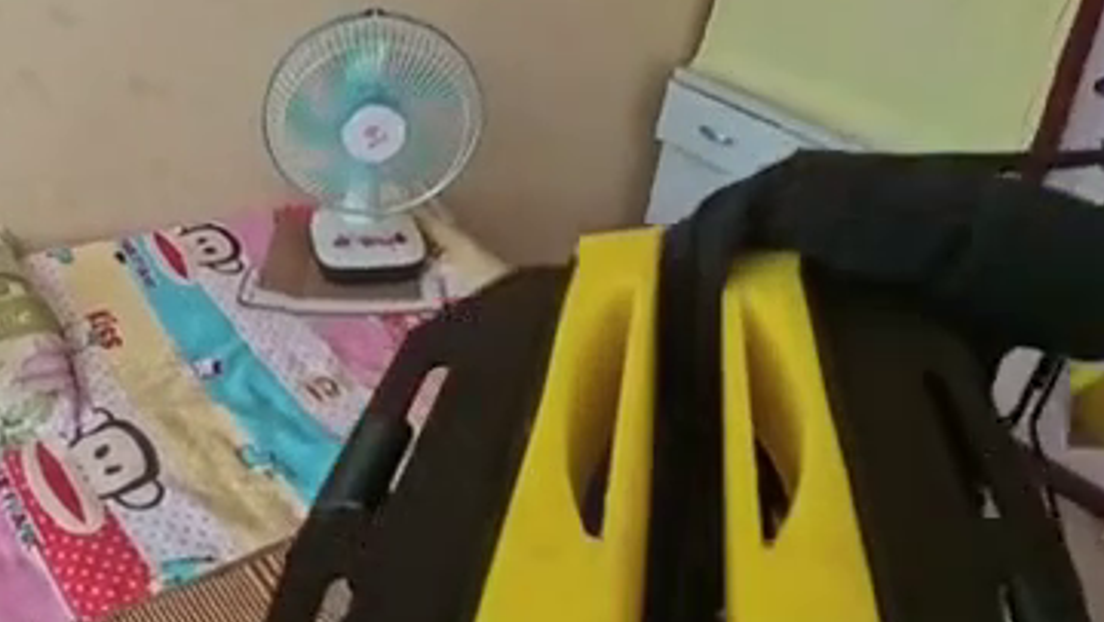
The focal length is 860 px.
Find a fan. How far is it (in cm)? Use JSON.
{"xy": [366, 117], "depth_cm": 125.8}
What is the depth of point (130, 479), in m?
0.886
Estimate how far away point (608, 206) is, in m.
2.249
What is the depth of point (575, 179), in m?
2.106
